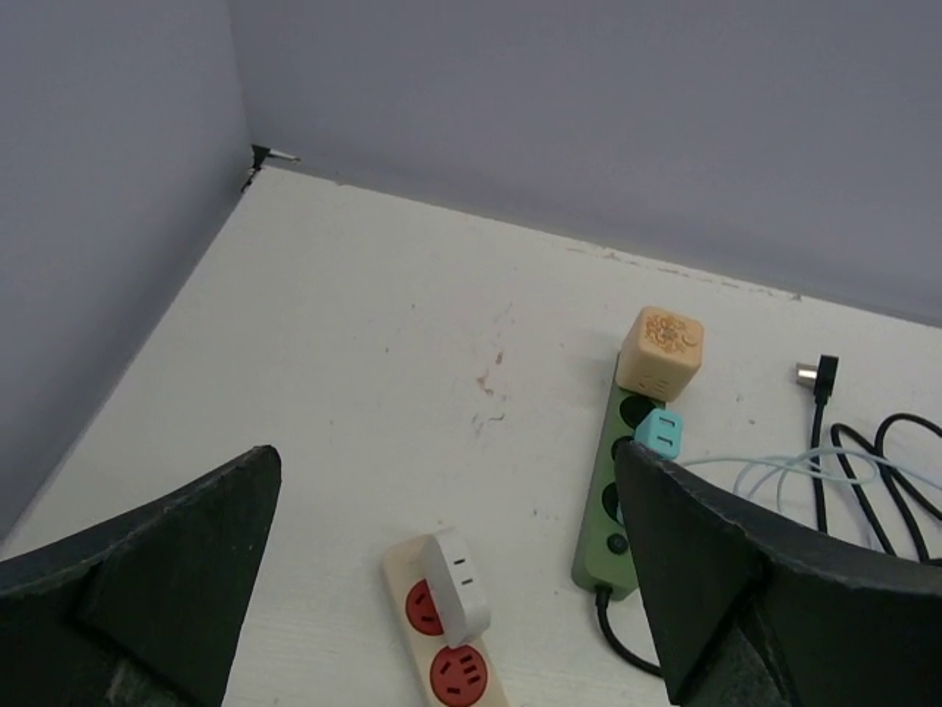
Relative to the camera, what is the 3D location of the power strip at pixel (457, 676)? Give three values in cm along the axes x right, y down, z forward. (-1.5, 19.8, 35.4)
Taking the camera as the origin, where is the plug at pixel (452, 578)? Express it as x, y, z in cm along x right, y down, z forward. (-1.6, 12.8, 33.3)
